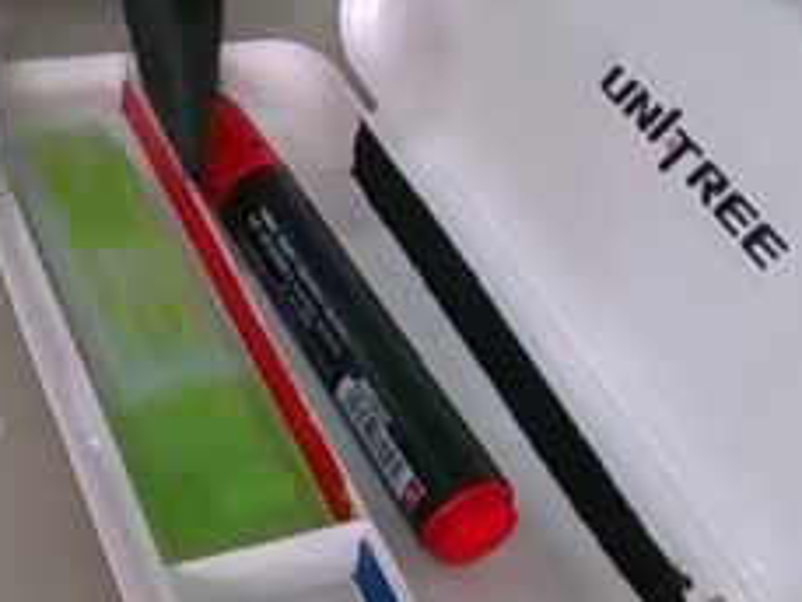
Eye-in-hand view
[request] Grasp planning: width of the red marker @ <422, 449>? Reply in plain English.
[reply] That'd be about 1.7 cm.
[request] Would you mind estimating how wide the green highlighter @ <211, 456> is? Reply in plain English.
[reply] roughly 2.7 cm
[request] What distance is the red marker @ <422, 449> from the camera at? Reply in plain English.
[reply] Roughly 24.0 cm from the viewpoint.
